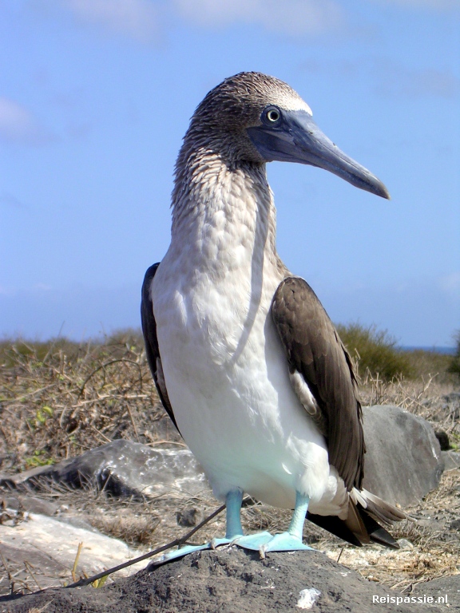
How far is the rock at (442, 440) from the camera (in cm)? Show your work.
Endpoints: (439, 429), (447, 450)
Real size ~ 22.8 cm
Size in pixels = sqrt((447 - 439)**2 + (450 - 429)**2) = 22 px
Focal length ~ 730 px
Distance from the camera = focal length * real size / size in pixels = 730 * 22.8 / 22 = 756.5 cm
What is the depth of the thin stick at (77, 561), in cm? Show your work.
Endpoints: (80, 542), (73, 581)
Real size ~ 19.5 cm
Size in pixels = sqrt((80 - 73)**2 + (581 - 542)**2) = 40 px
Distance from the camera = focal length * real size / size in pixels = 730 * 19.5 / 40 = 355.9 cm
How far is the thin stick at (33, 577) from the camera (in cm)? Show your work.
Endpoints: (24, 560), (40, 589)
Real size ~ 16.7 cm
Size in pixels = sqrt((40 - 24)**2 + (589 - 560)**2) = 33 px
Distance from the camera = focal length * real size / size in pixels = 730 * 16.7 / 33 = 369.4 cm
